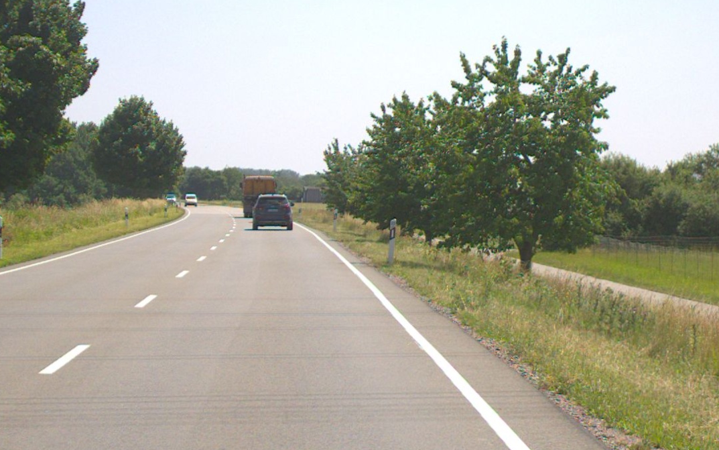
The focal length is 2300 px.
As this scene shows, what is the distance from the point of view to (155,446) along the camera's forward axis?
46.0 feet

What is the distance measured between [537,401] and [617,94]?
35.5 metres

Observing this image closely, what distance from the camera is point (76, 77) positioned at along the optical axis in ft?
199

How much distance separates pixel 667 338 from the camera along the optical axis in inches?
986

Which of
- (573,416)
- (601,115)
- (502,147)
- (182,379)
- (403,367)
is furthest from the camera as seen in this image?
(502,147)

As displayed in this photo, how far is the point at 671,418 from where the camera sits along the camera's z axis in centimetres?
1606

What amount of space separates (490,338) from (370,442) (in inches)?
421

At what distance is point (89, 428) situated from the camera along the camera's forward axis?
49.0 feet

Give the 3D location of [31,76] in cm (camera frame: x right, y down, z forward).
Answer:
(-851, -383, 5951)

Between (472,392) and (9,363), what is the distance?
474cm

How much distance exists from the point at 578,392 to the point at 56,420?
189 inches

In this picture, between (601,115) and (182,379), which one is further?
(601,115)

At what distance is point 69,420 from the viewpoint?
1560cm

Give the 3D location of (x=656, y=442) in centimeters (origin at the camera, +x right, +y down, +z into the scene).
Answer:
(192, 140, 1488)

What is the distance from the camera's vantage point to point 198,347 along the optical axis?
23.1 meters

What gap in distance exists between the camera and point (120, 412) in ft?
52.8

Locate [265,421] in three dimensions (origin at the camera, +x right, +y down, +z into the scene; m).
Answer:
(-0.65, 1.33, 15.70)

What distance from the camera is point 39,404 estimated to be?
54.9ft

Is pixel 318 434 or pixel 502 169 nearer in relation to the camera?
pixel 318 434

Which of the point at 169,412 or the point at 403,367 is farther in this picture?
the point at 403,367

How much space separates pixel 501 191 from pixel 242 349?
1204 inches

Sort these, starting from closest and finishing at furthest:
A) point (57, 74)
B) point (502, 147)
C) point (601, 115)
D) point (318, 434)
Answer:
point (318, 434), point (601, 115), point (502, 147), point (57, 74)

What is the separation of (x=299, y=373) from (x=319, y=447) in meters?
5.81
